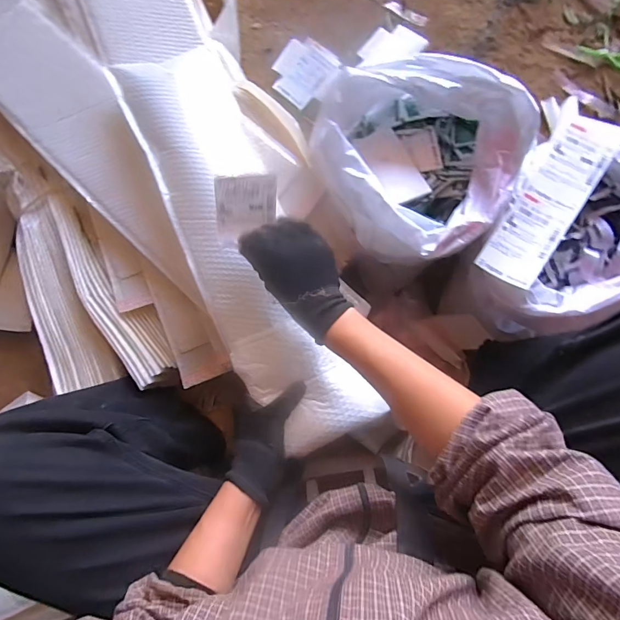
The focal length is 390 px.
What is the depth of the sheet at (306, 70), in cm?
82.1
